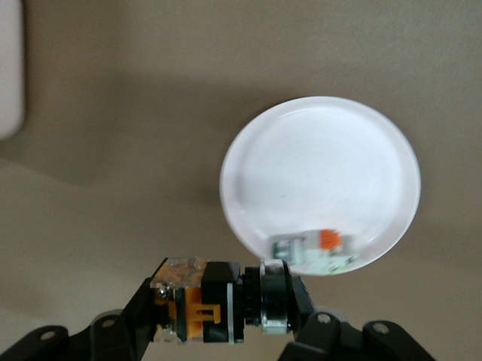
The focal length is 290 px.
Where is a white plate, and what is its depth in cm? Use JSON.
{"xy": [318, 162], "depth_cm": 28.1}
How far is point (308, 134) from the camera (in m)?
0.274
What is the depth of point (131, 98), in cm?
30.8
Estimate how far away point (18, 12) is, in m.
0.294
